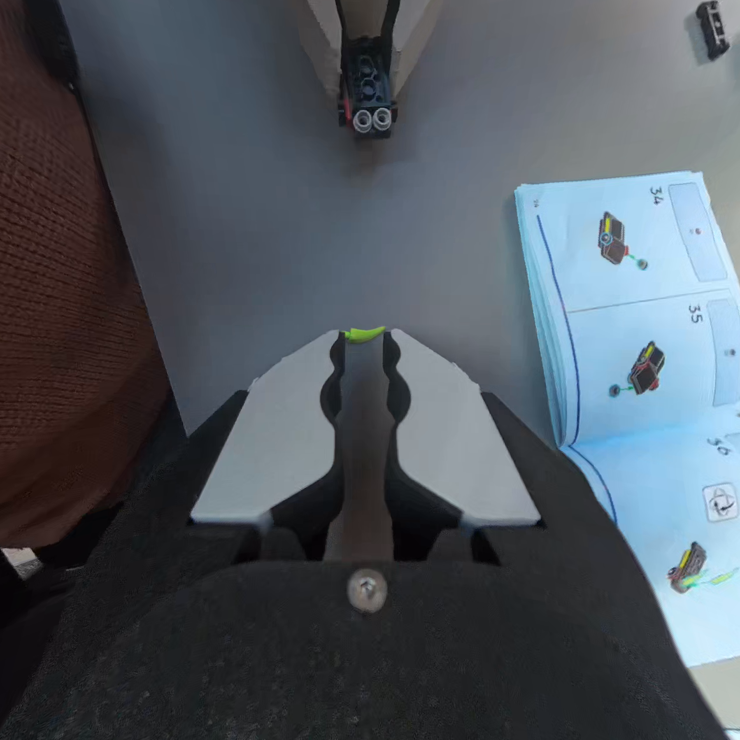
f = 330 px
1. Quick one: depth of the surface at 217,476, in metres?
0.070 metres
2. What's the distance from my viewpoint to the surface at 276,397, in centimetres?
9.1 centimetres
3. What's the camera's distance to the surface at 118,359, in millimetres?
179 millimetres
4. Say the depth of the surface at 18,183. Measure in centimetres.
11.5 centimetres
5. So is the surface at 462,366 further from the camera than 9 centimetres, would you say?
yep
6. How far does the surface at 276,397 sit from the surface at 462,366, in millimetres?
105 millimetres
